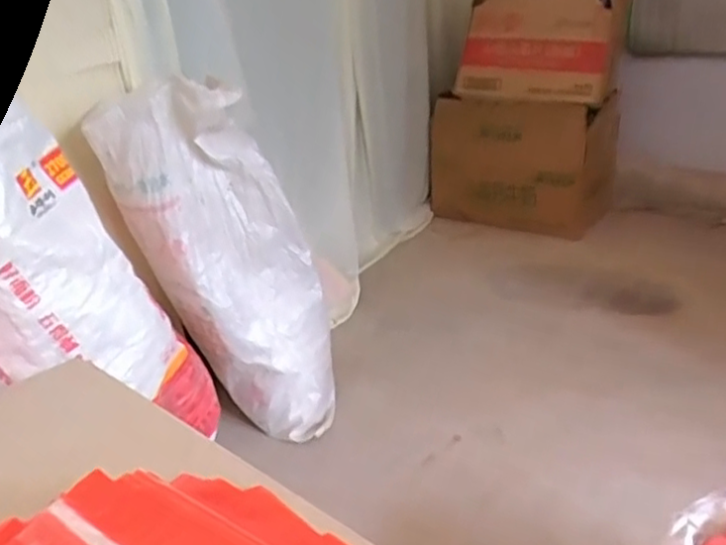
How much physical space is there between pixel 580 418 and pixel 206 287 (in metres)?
0.771

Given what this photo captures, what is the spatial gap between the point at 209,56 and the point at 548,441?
1080mm

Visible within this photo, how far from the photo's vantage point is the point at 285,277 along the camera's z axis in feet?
4.186

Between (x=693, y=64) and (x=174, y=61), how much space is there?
1.890 metres

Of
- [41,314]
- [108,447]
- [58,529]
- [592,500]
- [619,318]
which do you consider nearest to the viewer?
[58,529]

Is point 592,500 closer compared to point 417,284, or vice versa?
point 592,500

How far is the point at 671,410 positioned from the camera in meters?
1.305

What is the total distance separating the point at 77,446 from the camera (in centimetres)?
72.0

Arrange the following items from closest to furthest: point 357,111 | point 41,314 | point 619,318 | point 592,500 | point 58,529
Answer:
point 58,529 → point 41,314 → point 592,500 → point 619,318 → point 357,111

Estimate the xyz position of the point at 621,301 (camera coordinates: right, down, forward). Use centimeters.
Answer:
(68.2, 7.7, 177.7)

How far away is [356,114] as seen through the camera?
200.9 cm

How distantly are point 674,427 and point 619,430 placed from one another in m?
0.098

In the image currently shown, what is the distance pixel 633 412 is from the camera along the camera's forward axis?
1.337 m

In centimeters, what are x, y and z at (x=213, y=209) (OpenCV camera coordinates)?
(-26.1, -11.0, 117.7)

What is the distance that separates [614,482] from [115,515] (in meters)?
0.973

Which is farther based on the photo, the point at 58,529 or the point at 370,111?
the point at 370,111

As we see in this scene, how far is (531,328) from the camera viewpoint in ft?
5.790

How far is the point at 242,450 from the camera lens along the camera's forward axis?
1.251 m

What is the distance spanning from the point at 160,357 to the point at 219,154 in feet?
1.180

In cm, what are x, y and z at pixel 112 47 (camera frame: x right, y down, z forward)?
(-46.5, -41.8, 124.8)

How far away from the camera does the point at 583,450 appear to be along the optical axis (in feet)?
4.130

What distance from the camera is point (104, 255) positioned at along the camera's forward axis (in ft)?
3.257

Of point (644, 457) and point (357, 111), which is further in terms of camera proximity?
point (357, 111)
